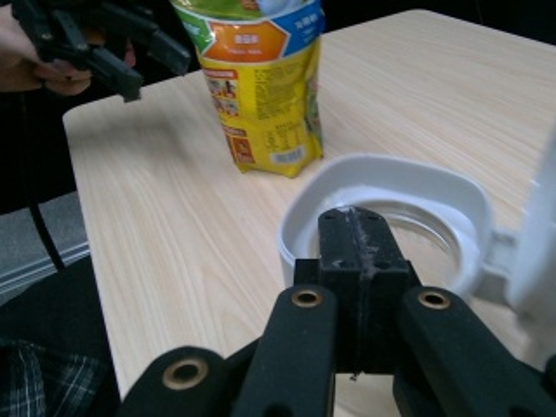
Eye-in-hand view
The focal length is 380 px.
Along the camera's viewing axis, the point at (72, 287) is 14.6 in out.
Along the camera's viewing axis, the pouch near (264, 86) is 10.7 in out.
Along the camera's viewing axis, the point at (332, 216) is 4.5 in out.
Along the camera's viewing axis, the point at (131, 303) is 10.2 in out.
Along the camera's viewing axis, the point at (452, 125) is 14.3 in out.
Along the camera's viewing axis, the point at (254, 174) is 13.6 in out.
